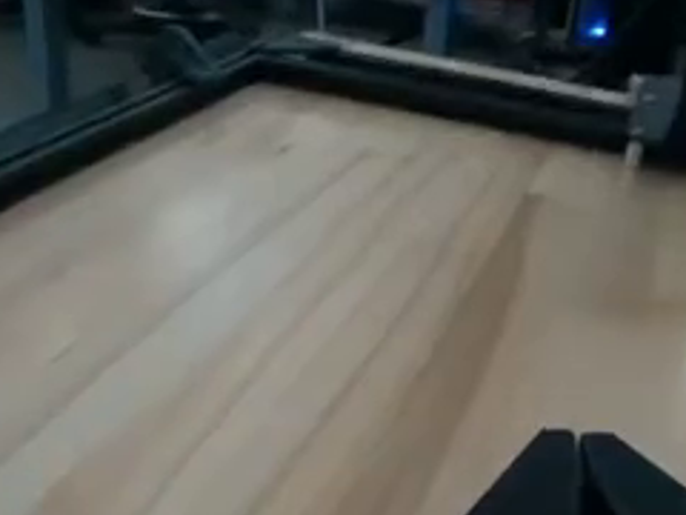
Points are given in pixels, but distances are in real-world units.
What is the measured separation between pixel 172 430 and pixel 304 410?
0.167 ft

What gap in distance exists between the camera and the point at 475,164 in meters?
0.658

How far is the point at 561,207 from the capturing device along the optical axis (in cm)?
59.7

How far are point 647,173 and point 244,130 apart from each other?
0.294 m

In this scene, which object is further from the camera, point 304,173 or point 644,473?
point 304,173

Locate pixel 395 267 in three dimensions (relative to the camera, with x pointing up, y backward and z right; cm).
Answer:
(-0.6, -50.0, 3.0)

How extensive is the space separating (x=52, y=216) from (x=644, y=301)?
0.319 meters

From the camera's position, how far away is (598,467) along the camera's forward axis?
0.091 metres

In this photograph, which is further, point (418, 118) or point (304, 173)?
point (418, 118)

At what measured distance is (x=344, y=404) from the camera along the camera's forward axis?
38.1 cm

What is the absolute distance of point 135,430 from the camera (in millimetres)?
362

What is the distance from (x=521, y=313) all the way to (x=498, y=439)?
0.111 m

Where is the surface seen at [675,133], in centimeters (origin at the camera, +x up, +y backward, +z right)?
(9.5, -67.7, 25.2)

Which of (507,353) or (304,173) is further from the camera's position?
(304,173)

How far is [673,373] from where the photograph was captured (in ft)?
1.369

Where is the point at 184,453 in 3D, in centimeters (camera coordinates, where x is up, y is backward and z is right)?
(-7.2, -35.0, -5.7)

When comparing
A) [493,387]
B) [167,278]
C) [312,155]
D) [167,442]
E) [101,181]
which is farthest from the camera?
[312,155]

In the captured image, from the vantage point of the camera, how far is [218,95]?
736mm

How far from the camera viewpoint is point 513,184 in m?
0.628

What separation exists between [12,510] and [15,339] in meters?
0.111

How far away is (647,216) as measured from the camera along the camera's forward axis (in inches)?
23.35

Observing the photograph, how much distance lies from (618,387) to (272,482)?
0.542 feet

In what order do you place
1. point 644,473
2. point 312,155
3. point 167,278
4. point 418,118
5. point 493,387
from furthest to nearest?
point 418,118 > point 312,155 > point 167,278 > point 493,387 > point 644,473
